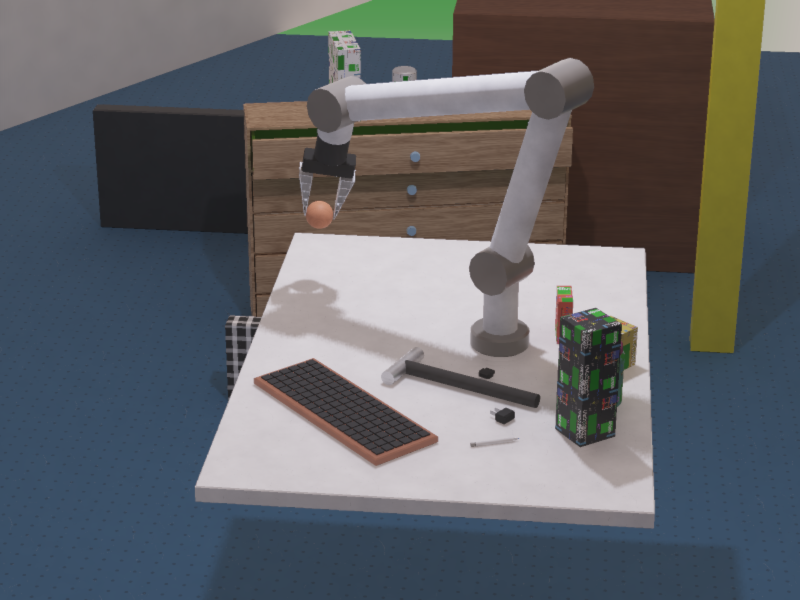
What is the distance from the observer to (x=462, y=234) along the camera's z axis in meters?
5.151

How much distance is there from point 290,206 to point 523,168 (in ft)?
6.316

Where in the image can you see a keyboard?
(346, 411)

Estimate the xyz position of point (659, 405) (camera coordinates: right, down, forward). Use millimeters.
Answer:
(677, 275, 4841)

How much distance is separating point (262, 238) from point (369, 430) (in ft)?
6.753

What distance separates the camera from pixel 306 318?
11.503ft

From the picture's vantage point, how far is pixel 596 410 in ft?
10.024

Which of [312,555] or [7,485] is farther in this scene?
[7,485]

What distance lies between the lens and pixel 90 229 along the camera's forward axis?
19.288ft

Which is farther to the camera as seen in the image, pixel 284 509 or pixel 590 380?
pixel 284 509

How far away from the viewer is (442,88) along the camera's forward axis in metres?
3.228

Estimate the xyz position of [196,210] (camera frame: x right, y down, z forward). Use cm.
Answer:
(-64.0, -28.1, 583.1)

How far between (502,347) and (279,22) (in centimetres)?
462.8

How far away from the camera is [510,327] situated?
3.365 meters

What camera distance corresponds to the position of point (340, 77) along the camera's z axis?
4937 mm

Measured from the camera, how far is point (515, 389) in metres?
3.198

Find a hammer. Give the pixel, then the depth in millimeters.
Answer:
(455,379), 3243 millimeters

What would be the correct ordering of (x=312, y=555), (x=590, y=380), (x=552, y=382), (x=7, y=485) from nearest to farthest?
(x=590, y=380), (x=552, y=382), (x=312, y=555), (x=7, y=485)

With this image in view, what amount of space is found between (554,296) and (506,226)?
1.229 ft
